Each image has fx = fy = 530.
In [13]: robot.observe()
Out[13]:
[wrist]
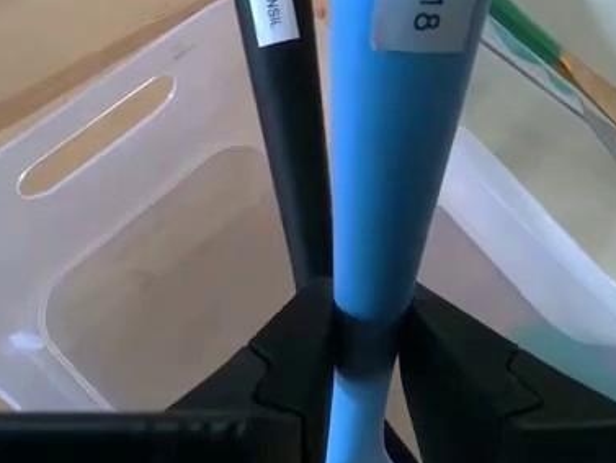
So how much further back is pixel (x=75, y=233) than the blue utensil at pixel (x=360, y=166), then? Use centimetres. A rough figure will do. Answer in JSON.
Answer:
{"result_cm": 15}
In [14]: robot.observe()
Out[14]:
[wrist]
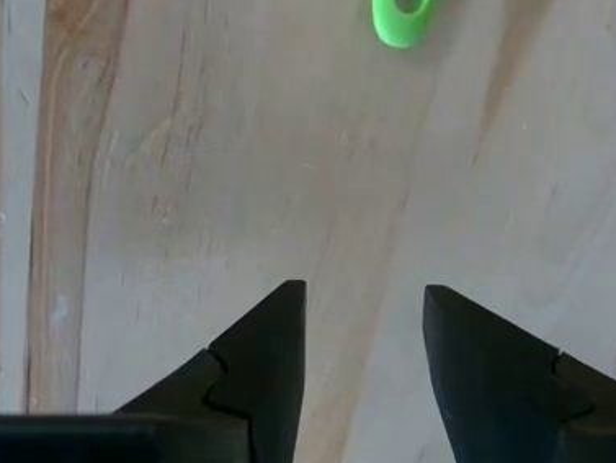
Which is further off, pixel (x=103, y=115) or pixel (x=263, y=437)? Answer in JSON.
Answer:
{"result": "pixel (x=103, y=115)"}
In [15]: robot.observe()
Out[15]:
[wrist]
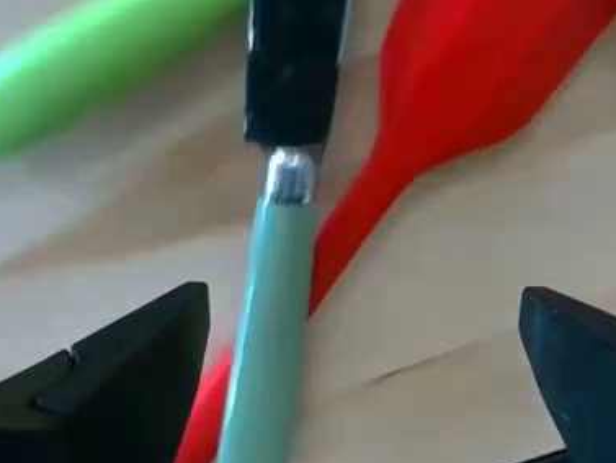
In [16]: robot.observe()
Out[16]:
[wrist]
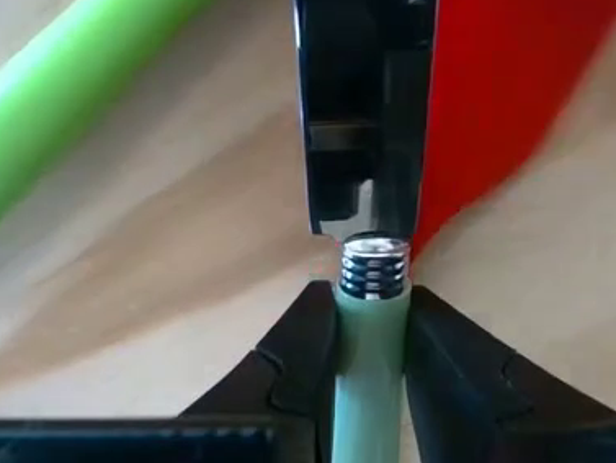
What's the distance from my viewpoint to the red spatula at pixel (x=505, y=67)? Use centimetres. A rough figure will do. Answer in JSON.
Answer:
{"result_cm": 9}
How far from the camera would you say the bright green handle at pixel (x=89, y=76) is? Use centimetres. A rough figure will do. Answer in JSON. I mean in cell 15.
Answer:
{"result_cm": 10}
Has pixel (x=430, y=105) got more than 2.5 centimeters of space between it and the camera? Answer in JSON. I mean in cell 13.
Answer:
{"result": true}
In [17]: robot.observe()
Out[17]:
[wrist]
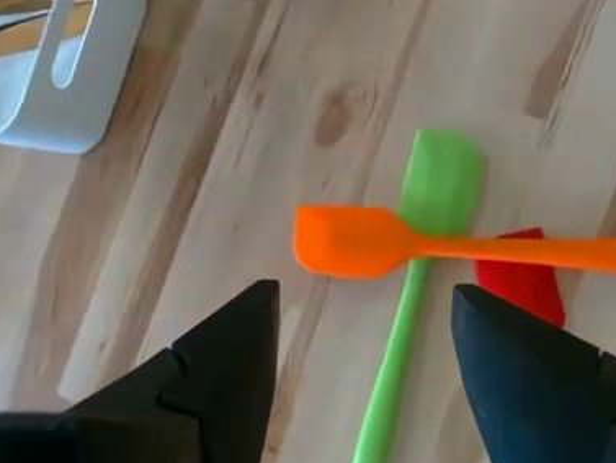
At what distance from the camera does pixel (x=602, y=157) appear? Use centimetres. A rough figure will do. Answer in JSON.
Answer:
{"result_cm": 27}
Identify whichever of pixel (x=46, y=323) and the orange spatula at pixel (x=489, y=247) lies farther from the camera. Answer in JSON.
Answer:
{"result": "pixel (x=46, y=323)"}
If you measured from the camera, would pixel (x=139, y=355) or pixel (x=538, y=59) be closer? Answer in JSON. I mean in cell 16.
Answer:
{"result": "pixel (x=538, y=59)"}
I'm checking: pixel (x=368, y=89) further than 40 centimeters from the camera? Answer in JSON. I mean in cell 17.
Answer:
{"result": false}
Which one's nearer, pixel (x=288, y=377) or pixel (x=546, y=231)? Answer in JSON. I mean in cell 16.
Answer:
{"result": "pixel (x=288, y=377)"}
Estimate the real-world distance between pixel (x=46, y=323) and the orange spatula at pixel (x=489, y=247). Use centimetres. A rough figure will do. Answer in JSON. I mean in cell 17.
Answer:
{"result_cm": 28}
